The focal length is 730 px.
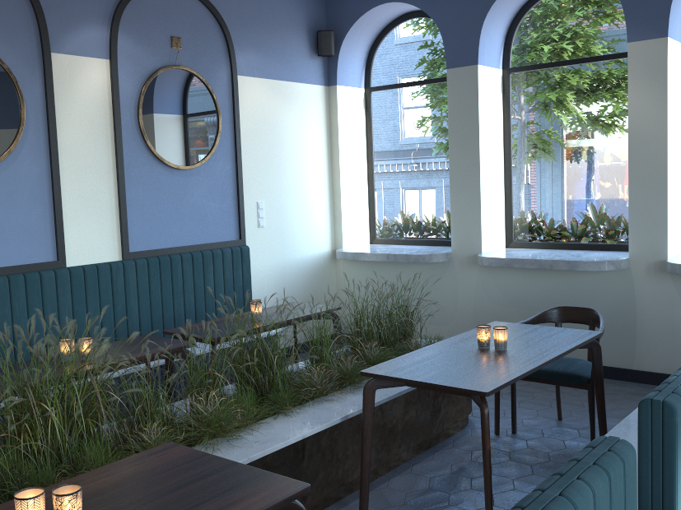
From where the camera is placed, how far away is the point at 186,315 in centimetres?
608

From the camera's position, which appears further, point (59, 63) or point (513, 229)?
point (513, 229)

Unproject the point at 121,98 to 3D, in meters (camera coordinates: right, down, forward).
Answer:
(-1.69, -1.21, 5.61)

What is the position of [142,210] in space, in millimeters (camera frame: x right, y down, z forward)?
(-1568, -351, 5797)

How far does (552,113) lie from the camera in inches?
259

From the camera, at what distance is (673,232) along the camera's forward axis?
5711mm

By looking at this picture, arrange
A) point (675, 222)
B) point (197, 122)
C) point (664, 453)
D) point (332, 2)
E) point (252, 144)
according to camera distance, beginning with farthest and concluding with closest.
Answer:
point (332, 2)
point (252, 144)
point (197, 122)
point (675, 222)
point (664, 453)

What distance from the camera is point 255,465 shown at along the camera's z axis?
338cm

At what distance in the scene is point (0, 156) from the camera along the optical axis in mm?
4875

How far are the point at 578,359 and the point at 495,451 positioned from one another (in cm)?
82

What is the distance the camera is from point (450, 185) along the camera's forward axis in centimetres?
674

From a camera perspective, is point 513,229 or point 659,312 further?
point 513,229

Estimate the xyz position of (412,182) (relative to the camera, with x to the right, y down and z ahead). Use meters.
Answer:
(0.75, -0.76, 7.58)

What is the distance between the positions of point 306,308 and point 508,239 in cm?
244

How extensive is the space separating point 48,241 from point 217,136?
1.79 m

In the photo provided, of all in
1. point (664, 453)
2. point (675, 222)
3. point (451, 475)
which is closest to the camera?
point (664, 453)

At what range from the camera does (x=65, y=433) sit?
306 centimetres

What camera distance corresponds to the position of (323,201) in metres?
7.51

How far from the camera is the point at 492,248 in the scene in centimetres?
676

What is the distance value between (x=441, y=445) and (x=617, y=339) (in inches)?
83.2

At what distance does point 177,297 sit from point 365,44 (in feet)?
11.2

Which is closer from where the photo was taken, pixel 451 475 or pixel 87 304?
pixel 451 475

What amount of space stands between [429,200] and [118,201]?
3.22 m
